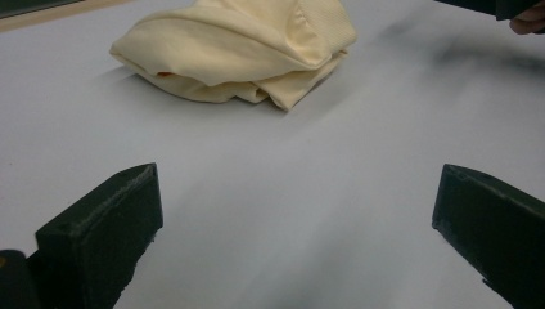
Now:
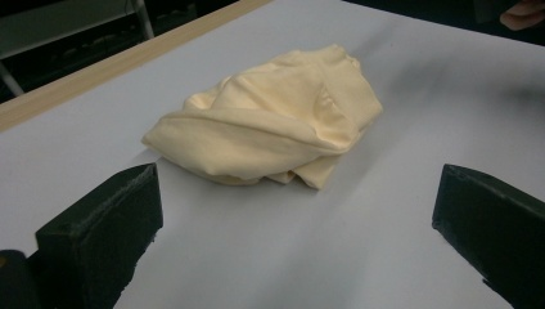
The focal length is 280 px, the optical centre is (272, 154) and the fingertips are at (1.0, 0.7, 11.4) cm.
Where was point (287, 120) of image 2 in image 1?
[256, 22]
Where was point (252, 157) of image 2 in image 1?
[218, 58]
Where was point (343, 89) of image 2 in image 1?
[318, 10]
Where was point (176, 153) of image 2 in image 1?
[143, 56]
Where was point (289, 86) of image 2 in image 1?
[264, 1]
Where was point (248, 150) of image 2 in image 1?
[214, 50]
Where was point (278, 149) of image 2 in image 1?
[245, 53]
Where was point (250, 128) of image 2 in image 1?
[217, 25]
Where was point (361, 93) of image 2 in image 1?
[336, 17]
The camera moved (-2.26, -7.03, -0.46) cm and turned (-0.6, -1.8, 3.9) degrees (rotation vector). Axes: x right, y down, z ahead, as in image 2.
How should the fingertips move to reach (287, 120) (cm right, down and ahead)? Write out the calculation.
Match in image 1: (256, 22)
Lens distortion: small
Corrected for the turn = (256, 22) rotated by (0.6, 1.8, -3.9) degrees = (256, 20)
Shift in y = 20 - 120 = -100 px
Pixels from centre = 20 - 154 = -134 px
Depth = (focal length * move down - pixels from centre * move ahead) / shift = (280 * (-7.03) - (-134) * (-0.46)) / (-100) = (-1968.4 - 61.64) / (-100) = -2030.04 / (-100) = 20.3 cm
Right of the camera = (x - centre x) * depth / focal length = (287 - 272) * 20.3 / 280 = 1.1 cm
Down from the camera = (y - centre y) * depth / focal length = (120 - 154) * 20.3 / 280 = -2.5 cm
From the fingertips = (right, down, depth) - fingertips = (1.1, -2.5, 20.3) - (1.0, 0.7, 11.4) = (0.1, -3.2, 8.9) cm
Is that point where the fingertips would close? no
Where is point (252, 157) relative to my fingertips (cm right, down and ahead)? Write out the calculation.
Match in image 1: (218, 58)
Lens distortion: small
Corrected for the turn = (218, 58) rotated by (0.6, 1.8, -3.9) degrees = (220, 59)
Shift in y = 59 - 157 = -98 px
Pixels from centre = 59 - 154 = -95 px
Depth = (focal length * move down - pixels from centre * move ahead) / shift = (280 * (-7.03) - (-95) * (-0.46)) / (-98) = (-1968.4 - 43.7) / (-98) = -2012.1 / (-98) = 20.5 cm
Right of the camera = (x - centre x) * depth / focal length = (252 - 272) * 20.5 / 280 = -1.5 cm
Down from the camera = (y - centre y) * depth / focal length = (157 - 154) * 20.5 / 280 = 0.2 cm
From the fingertips = (right, down, depth) - fingertips = (-1.5, 0.2, 20.5) - (1.0, 0.7, 11.4) = (-2.5, -0.5, 9.1) cm
Is that point where the fingertips would close? no
